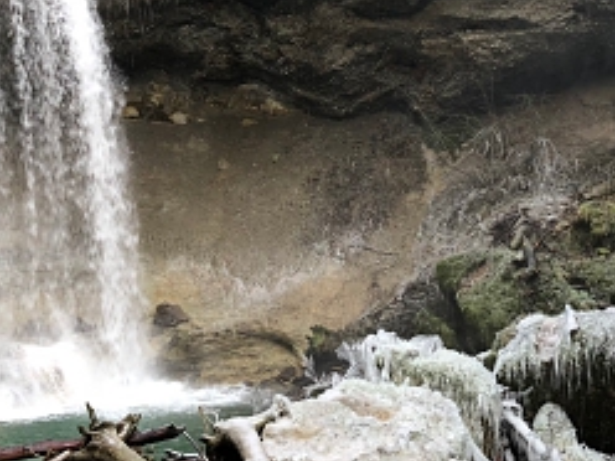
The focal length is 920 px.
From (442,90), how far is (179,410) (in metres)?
10.3

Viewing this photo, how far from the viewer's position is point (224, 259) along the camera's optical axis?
1978cm

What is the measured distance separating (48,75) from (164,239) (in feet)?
14.1

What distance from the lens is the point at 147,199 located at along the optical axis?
2001cm

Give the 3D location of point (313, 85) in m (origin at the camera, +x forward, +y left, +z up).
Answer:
(20.74, -0.17, 3.27)

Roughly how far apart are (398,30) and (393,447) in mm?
14736

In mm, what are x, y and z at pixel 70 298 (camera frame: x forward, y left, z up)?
(17910, 4248, -1207)

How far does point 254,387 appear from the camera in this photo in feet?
51.3

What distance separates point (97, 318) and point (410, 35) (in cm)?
861

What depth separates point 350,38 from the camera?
19.9 meters

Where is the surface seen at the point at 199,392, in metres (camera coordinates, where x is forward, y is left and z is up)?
(15.45, 1.66, -2.57)

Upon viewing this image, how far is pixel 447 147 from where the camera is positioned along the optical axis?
68.5 ft

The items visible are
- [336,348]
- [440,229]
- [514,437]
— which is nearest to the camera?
[514,437]

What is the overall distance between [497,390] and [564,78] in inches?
561

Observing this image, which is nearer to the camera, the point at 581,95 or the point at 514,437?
the point at 514,437

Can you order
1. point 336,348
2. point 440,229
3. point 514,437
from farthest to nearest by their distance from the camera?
point 440,229, point 336,348, point 514,437

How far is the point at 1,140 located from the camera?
57.6ft

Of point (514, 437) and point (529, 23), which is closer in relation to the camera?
point (514, 437)

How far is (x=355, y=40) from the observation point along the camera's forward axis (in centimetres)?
1998

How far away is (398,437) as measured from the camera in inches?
255

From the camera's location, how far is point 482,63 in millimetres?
19937

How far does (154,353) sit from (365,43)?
25.8 ft

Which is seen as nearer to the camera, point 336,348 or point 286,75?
point 336,348
